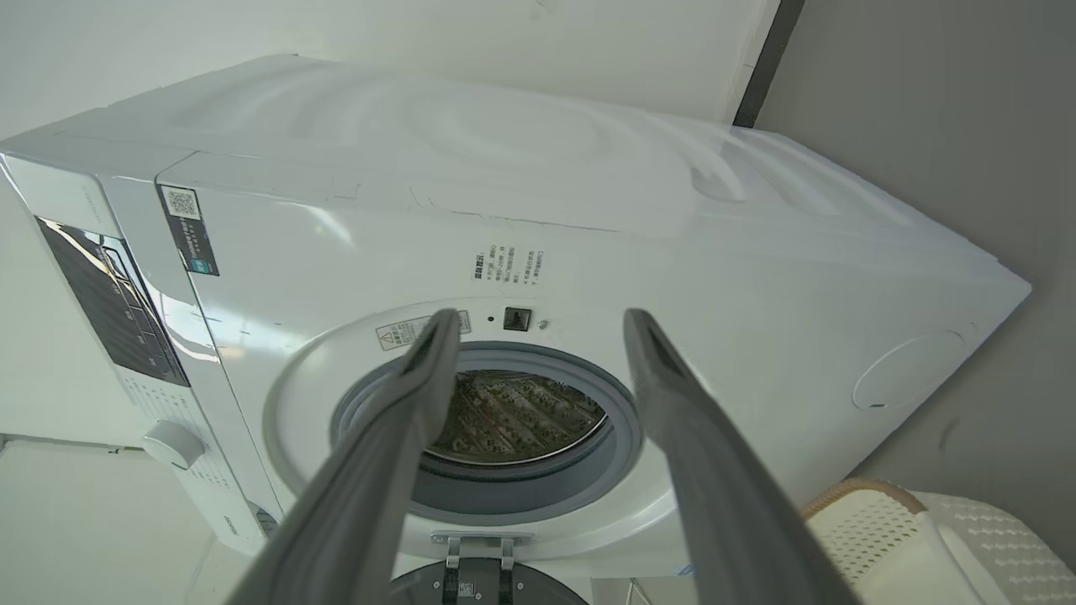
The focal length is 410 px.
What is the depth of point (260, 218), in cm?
26.9
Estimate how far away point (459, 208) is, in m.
0.281
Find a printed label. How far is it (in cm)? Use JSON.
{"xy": [506, 263], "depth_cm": 29.8}
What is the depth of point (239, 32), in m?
0.688
